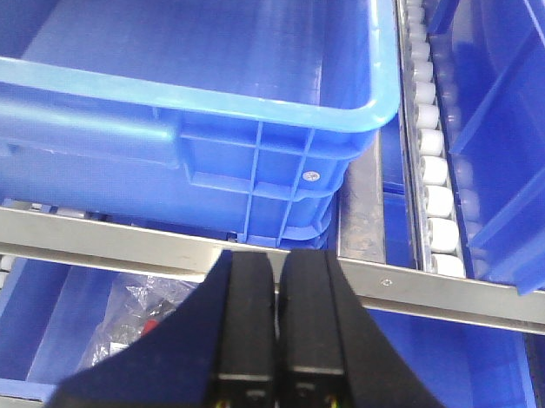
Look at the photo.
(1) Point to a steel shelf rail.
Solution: (126, 244)
